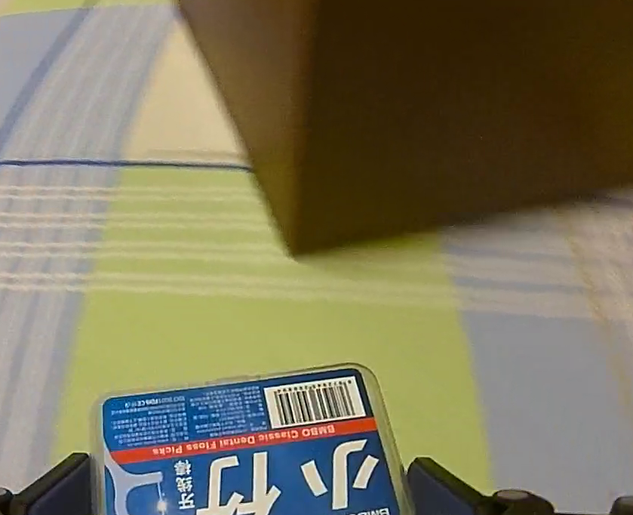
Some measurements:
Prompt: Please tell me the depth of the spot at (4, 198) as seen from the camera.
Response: Approx. 23 cm.

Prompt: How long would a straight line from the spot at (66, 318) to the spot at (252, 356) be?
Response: Approx. 7 cm.

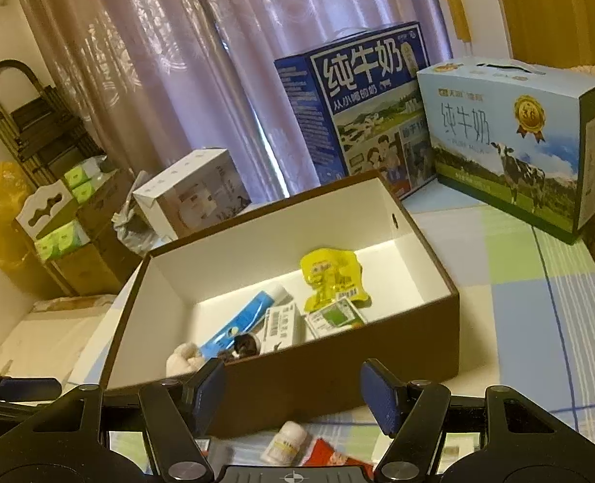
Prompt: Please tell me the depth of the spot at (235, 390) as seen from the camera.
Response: Approx. 29 cm.

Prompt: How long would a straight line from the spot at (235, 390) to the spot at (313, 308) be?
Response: Approx. 18 cm.

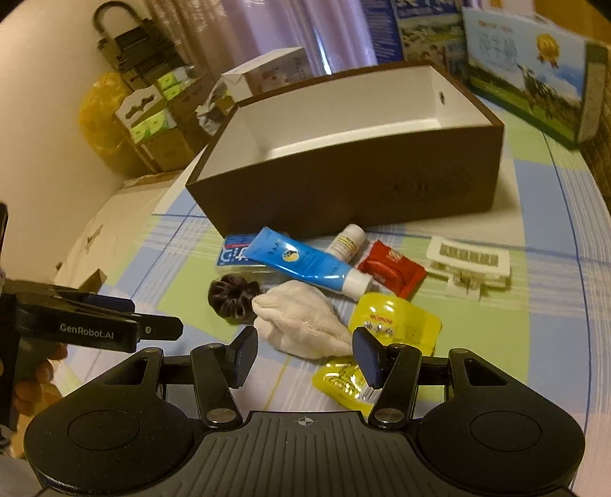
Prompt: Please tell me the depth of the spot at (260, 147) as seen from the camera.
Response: Approx. 50 cm.

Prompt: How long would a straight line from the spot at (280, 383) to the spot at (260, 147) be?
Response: Approx. 42 cm.

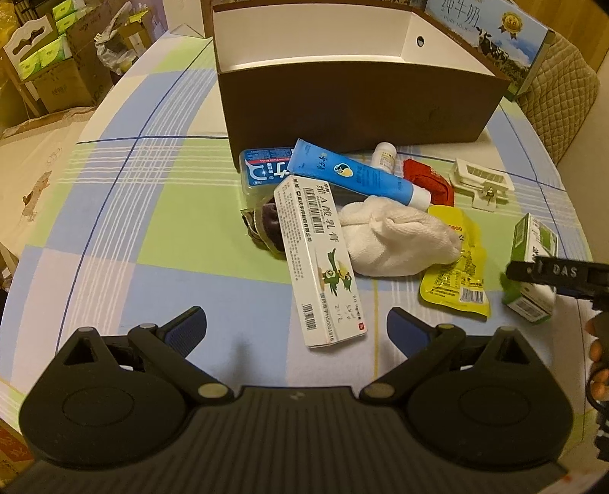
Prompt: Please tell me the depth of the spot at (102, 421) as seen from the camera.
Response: Approx. 4 cm.

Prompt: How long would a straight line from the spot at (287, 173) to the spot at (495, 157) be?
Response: Approx. 31 cm.

